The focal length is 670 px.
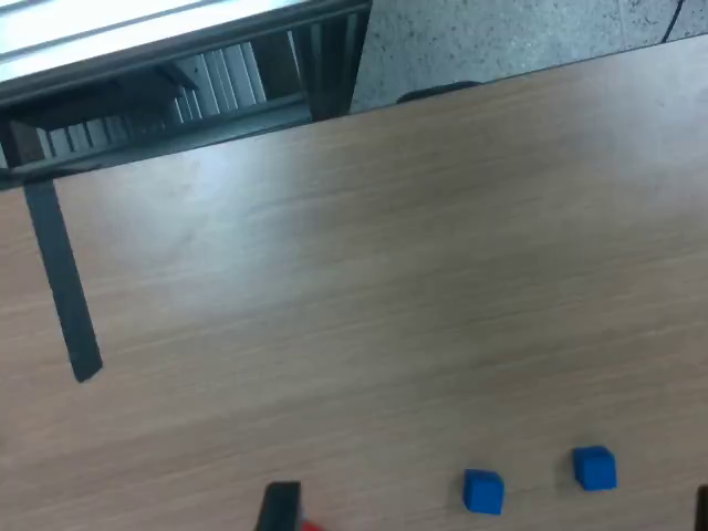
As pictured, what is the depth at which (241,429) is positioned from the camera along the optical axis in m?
0.543

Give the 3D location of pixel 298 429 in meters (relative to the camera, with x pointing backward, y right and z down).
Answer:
(-0.544, -0.044, 0.131)

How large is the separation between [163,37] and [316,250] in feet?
0.620

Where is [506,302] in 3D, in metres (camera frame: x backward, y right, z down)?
(-0.544, 0.123, 0.028)

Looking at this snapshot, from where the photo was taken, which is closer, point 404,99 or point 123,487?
point 123,487

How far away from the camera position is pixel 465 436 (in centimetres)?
55.0

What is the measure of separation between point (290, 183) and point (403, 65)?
772 millimetres

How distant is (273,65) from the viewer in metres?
1.101

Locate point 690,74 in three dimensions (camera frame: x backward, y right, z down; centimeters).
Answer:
(-53.6, 26.5, -15.1)

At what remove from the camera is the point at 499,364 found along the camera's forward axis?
54.7 cm

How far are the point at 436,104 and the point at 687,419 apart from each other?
32.7 centimetres

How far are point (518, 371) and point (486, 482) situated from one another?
0.298 feet

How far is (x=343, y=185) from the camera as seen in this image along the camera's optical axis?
1.743 ft

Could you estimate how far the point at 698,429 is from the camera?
1.830ft

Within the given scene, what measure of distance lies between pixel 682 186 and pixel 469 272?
18.1cm

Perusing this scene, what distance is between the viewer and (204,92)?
105.7 cm

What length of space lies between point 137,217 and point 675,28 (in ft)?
3.667

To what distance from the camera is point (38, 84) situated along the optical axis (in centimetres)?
48.8

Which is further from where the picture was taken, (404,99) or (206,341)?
(404,99)

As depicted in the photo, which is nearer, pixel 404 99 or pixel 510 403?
pixel 510 403

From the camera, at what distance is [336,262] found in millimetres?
536
